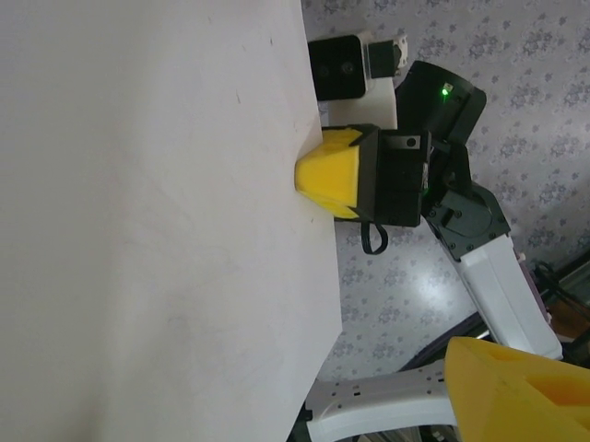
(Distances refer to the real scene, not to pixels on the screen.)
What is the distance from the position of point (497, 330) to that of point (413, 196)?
0.24 meters

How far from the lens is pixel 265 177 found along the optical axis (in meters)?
0.16

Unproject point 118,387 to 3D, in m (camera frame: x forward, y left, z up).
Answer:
(0.072, 0.036, -0.033)

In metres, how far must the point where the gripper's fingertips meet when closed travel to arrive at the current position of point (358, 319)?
0.71

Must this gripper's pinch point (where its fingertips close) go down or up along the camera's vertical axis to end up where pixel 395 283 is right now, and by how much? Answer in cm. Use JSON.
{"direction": "down", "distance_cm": 9.1}

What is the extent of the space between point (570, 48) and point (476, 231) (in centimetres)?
50.3

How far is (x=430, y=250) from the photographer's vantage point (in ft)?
2.36

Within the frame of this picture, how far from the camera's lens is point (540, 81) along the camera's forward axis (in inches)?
24.61

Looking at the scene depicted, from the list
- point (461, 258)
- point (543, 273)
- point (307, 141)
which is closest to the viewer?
point (307, 141)

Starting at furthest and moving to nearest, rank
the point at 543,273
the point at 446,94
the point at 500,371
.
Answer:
the point at 543,273 → the point at 446,94 → the point at 500,371

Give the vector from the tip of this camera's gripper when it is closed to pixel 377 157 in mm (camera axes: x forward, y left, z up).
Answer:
(150, -51, 78)

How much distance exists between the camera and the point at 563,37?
0.61 m

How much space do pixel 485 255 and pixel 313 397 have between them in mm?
273

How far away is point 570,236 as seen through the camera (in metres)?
0.68

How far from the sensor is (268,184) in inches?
6.36

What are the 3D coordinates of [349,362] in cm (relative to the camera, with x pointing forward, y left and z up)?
(79.5, -11.1, -31.1)

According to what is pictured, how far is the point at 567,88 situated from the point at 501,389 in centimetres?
75.0

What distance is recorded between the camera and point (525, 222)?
68.5 cm

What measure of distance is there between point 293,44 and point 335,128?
7.3 cm

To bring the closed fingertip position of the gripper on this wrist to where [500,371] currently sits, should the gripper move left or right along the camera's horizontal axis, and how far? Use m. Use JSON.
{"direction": "right", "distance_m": 0.038}

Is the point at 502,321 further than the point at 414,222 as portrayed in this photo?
Yes

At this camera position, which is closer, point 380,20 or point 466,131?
point 466,131

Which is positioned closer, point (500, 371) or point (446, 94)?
point (500, 371)

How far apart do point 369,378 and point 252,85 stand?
426 mm

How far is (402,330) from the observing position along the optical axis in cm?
76.6

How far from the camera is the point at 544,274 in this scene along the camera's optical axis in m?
0.68

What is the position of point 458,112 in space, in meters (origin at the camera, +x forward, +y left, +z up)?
(0.309, -0.137, 0.094)
